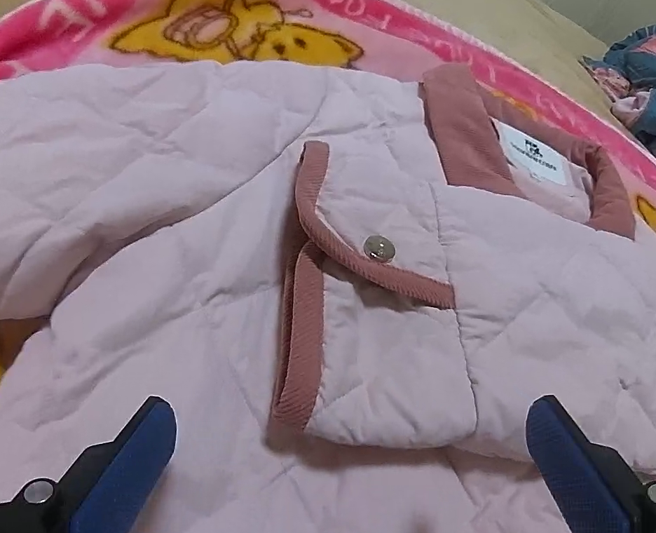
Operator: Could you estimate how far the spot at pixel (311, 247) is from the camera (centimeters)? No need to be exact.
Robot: 19 centimeters.
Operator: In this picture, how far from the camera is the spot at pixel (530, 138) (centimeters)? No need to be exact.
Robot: 36 centimeters.
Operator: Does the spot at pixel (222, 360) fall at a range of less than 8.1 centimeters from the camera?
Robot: Nope.
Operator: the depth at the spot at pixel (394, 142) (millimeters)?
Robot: 273 millimeters.
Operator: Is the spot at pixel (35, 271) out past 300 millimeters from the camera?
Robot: Nope.
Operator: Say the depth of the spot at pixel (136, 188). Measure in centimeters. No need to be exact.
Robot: 17 centimeters.
